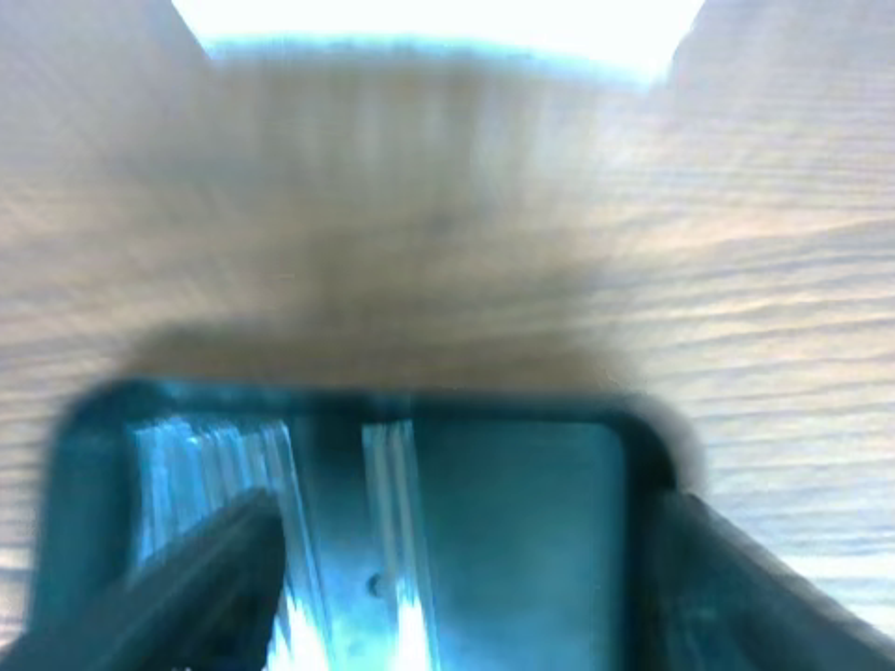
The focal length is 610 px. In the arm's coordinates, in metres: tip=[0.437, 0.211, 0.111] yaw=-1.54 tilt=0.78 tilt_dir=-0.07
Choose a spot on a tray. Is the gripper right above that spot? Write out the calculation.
Tray: at (81, 468)
Spot straight below the gripper: (463, 481)
Offset right in the image ≈ -0.117 m
Offset up in the image ≈ 0.005 m
Image right, in the arm's axes = (cos(yaw), sin(yaw)) = (cos(-1.54), sin(-1.54)) = (0.031, -1.000)
Image up, in the arm's axes = (-sin(yaw), cos(yaw)) = (1.000, 0.031)
Move = offset right · image right + offset up · image up = -0.117 · (0.031, -1.000) + 0.005 · (1.000, 0.031) = (0.001, 0.117) m
Goal = tip + move = (0.437, 0.211) + (0.001, 0.117) = (0.438, 0.328) m
Length of the move = √(0.001² + 0.117²) = 0.117 m
Lined up (within 0.02 m)? 0.117 ≥ 0.02, so no
